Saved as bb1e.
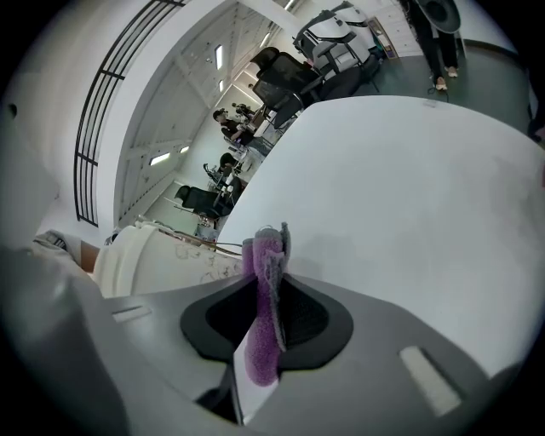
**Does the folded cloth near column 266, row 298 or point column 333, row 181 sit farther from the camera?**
Point column 333, row 181.

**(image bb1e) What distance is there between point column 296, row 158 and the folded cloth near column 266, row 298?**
About 0.265 m.

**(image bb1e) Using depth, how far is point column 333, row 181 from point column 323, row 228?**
About 0.071 m.

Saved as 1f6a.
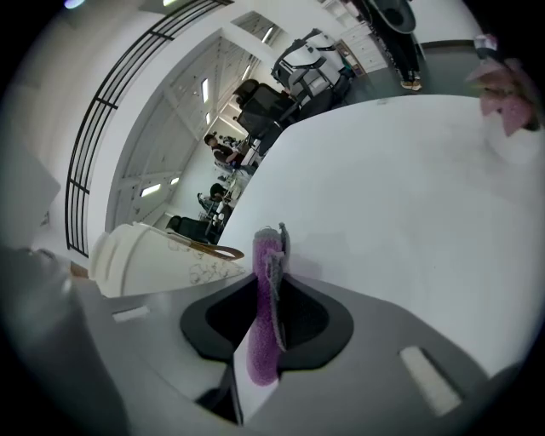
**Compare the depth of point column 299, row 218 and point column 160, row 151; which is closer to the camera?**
Point column 299, row 218.

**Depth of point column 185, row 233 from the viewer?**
About 1.637 m.

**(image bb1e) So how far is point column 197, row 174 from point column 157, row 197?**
About 1.858 m.

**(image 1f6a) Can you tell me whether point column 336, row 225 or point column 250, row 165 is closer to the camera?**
Point column 336, row 225.

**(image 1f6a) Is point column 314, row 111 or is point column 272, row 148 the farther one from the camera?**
Point column 314, row 111.

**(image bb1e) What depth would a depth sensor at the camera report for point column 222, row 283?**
About 0.084 m.

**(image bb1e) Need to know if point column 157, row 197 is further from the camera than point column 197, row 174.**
No.

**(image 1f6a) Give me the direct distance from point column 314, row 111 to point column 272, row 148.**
About 0.998 m.

